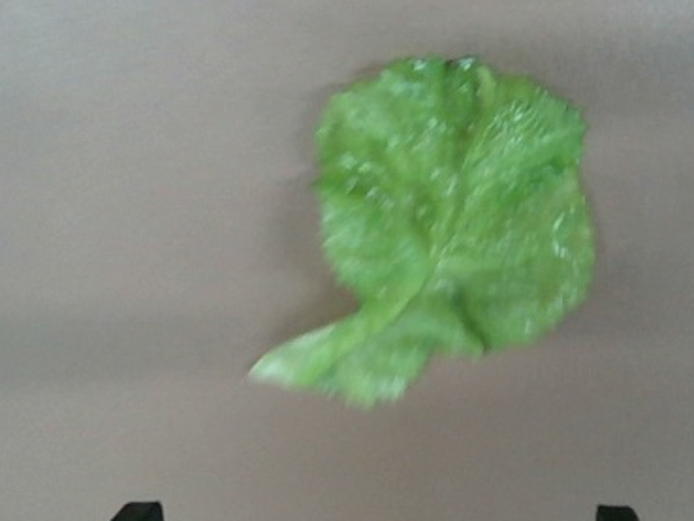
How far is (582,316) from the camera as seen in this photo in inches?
12.61

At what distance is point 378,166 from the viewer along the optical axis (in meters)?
0.287

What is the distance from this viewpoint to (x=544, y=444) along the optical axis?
1.113ft

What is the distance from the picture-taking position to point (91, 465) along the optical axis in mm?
343

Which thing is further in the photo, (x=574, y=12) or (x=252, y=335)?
(x=252, y=335)

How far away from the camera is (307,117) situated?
29.6 centimetres

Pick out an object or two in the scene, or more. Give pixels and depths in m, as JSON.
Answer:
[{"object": "broad rounded end away", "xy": [452, 224], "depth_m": 0.296}]

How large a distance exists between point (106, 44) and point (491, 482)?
10.03 inches

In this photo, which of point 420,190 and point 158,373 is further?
point 158,373

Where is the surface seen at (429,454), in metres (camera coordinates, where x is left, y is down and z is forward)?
(-0.039, 0.091, 0.341)

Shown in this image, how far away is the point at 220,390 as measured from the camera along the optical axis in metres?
0.332

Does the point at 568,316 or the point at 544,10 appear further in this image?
the point at 568,316

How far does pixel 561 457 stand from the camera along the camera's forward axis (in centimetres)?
34.1

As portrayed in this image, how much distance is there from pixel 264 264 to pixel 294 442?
87 millimetres

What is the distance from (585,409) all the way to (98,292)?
224 mm

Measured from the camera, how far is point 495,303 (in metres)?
0.308

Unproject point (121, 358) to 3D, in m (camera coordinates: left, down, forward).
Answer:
(0.097, 0.042, 0.327)

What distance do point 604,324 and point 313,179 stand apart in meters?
0.146
